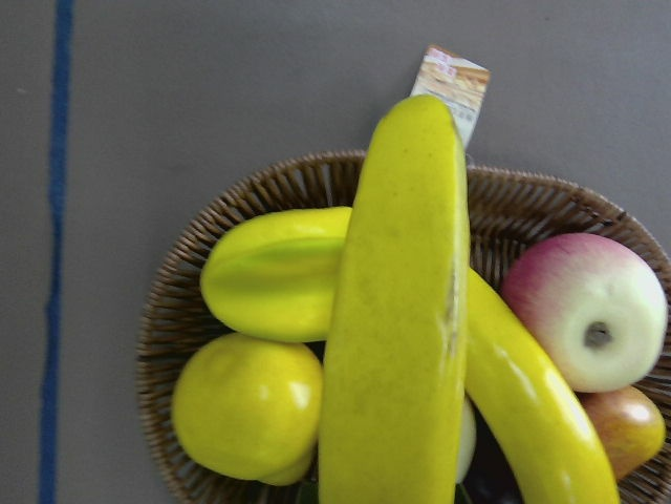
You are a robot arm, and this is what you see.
1. Please give distance of the starfruit at [273, 273] from the basket at [179, 315].
a) 6.6 centimetres
b) 14.4 centimetres
a) 6.6 centimetres
2. what is distance of the starfruit at [273, 273] to the camera
a) 13.9 centimetres
b) 38.0 centimetres
c) 22.9 centimetres
d) 62.8 centimetres
c) 22.9 centimetres
3. what depth is point [188, 449] at
a) 22.6 centimetres
b) 5.2 centimetres
c) 10.8 centimetres
d) 2.5 centimetres
a) 22.6 centimetres
4. What's the distance to the basket at [179, 315] from the camera position?
a) 49.4 centimetres
b) 25.9 centimetres
b) 25.9 centimetres
5. How far away does point [489, 164] sit from the point where this was shot?
a) 56.6 centimetres
b) 30.7 centimetres
c) 104.5 centimetres
b) 30.7 centimetres
